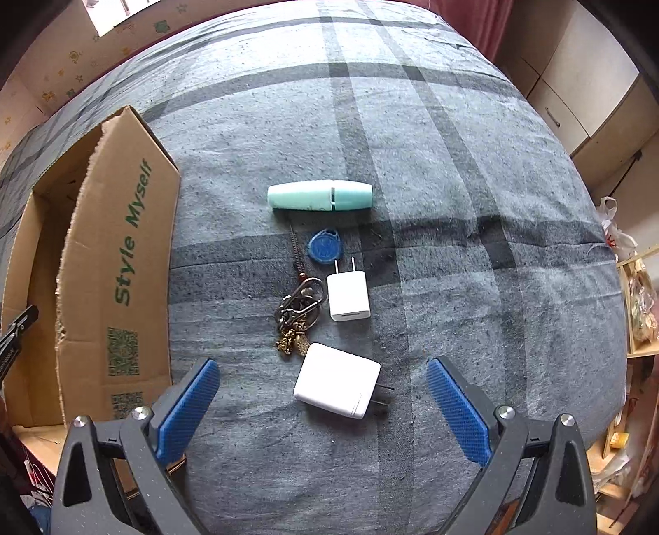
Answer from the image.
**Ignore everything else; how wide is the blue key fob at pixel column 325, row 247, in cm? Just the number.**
2.8

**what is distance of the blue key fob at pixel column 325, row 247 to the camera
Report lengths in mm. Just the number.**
198

